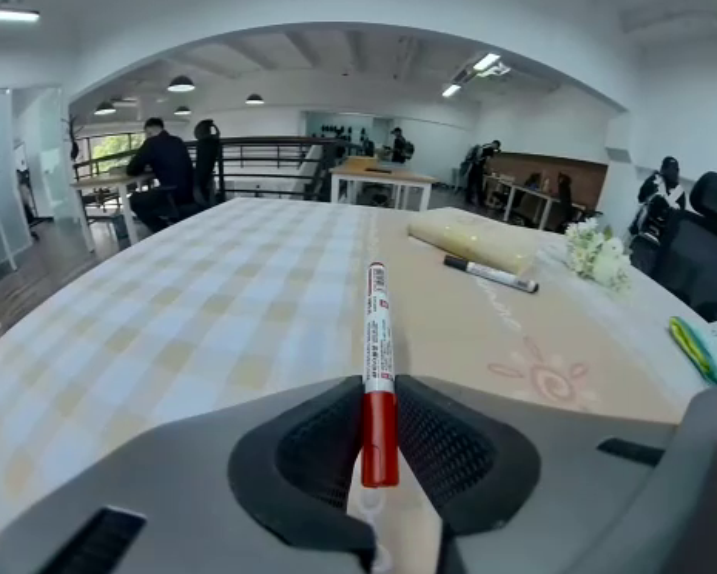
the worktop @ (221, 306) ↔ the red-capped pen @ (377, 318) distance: 197 millimetres
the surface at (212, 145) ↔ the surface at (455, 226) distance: 2253 millimetres
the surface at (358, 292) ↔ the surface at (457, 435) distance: 224 millimetres
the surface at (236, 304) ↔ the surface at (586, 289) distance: 549 millimetres
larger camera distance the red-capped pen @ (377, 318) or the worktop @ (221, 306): the worktop
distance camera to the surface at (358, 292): 283 millimetres
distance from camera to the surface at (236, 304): 248 millimetres
